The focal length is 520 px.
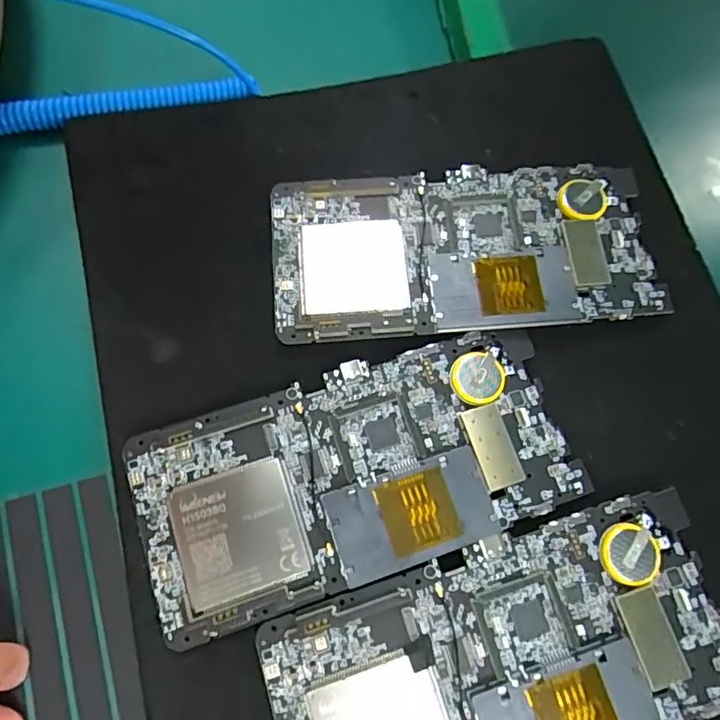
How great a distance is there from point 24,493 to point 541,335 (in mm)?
203

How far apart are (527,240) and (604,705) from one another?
16.6 cm

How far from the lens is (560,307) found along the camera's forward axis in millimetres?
199

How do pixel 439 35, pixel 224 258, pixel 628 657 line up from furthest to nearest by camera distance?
pixel 439 35
pixel 224 258
pixel 628 657

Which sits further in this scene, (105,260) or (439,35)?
(439,35)

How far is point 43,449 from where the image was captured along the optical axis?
0.194m

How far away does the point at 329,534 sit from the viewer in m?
0.180

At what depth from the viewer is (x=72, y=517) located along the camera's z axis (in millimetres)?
190

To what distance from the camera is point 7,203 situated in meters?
0.217

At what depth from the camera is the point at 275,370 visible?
200mm

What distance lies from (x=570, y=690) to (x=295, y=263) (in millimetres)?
178

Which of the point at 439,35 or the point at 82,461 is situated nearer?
the point at 82,461

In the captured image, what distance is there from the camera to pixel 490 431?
19.1cm

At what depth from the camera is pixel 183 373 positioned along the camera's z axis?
0.198 meters

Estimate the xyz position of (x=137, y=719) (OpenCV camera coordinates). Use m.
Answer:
(-0.075, 0.121, 0.175)

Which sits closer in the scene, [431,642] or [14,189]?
[431,642]

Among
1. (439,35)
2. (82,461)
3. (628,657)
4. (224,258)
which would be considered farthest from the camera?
(439,35)

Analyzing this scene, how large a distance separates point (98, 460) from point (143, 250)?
0.084m

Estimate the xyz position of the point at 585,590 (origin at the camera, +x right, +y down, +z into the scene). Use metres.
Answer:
(0.078, 0.079, 0.179)

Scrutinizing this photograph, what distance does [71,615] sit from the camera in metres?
0.181

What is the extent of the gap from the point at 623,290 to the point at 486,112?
0.105 metres

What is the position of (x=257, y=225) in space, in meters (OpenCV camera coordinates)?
(-0.043, -0.057, 0.219)

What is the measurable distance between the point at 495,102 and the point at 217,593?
0.241 m
